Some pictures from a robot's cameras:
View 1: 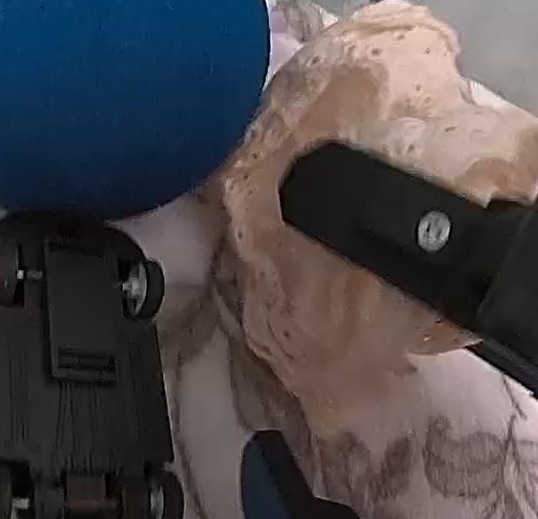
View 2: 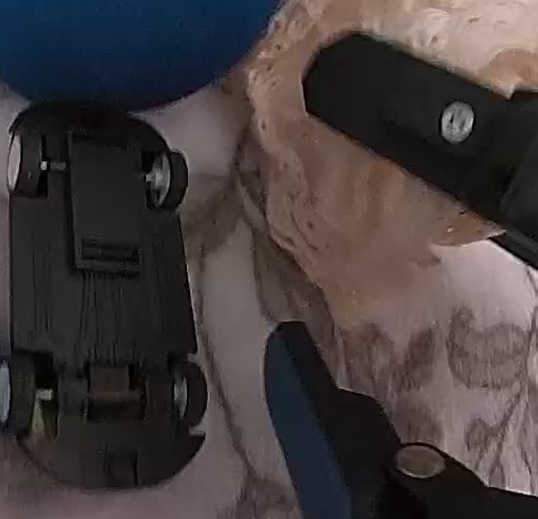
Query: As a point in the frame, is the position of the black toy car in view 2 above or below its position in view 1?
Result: above
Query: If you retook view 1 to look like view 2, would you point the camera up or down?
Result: down
